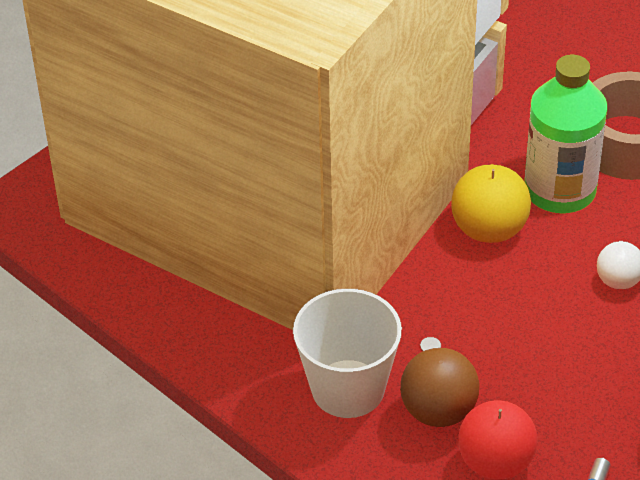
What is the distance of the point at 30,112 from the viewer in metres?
3.188

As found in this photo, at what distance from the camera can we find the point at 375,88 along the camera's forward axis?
4.935 feet

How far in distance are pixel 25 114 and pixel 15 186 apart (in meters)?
1.416

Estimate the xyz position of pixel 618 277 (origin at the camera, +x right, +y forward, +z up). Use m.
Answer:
(0.265, 1.663, -0.033)

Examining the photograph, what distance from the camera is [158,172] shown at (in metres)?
1.620

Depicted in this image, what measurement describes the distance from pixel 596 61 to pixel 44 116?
0.579 metres

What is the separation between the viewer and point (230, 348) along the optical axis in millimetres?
1653

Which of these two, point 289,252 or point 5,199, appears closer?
point 289,252

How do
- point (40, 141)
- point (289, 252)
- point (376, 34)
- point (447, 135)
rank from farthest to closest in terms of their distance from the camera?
point (40, 141)
point (447, 135)
point (289, 252)
point (376, 34)

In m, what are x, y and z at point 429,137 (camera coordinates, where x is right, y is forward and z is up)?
(0.097, 1.654, 0.091)

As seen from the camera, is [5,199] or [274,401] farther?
[5,199]

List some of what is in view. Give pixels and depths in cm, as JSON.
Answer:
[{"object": "cup", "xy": [347, 343], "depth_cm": 162.4}, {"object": "bottle", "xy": [565, 139], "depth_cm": 168.6}]

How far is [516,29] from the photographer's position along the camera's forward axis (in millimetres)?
1935

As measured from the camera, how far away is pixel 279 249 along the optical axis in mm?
1595

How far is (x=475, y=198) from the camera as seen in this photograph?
1689mm

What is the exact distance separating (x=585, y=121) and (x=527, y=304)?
0.172 meters

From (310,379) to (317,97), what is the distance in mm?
267

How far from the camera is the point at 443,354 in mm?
1559
